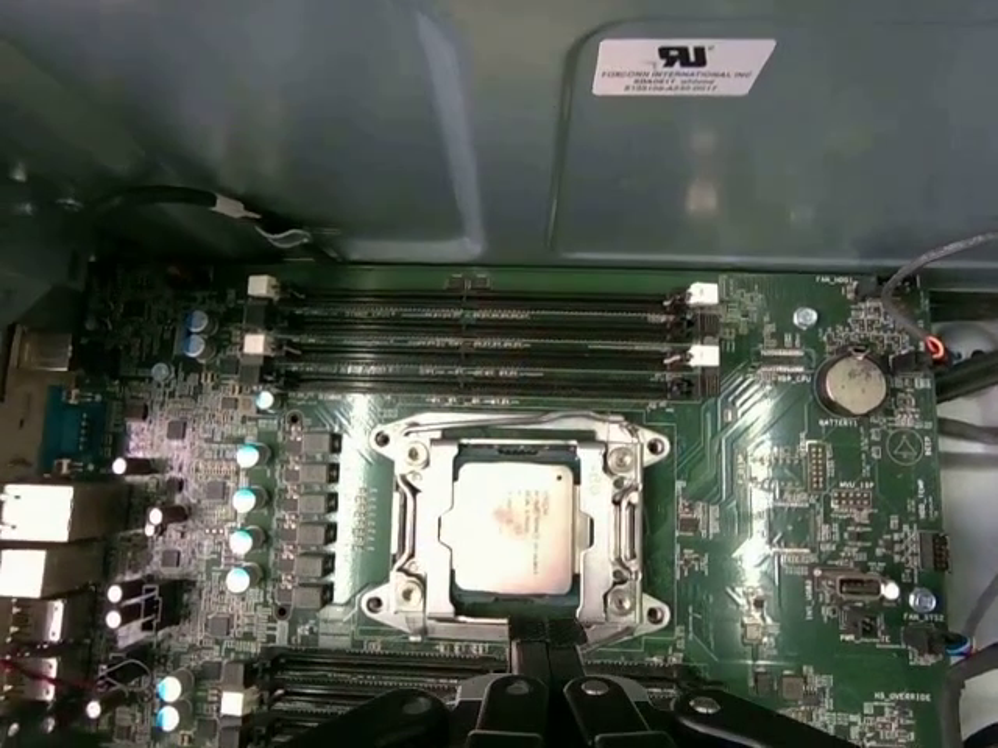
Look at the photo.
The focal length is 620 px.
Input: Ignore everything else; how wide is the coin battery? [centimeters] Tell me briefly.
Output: Looks like 2.4 centimeters.
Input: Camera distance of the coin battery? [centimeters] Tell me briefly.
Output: 20.6 centimeters, roughly.
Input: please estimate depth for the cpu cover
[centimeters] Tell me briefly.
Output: I'd say 21.1 centimeters.
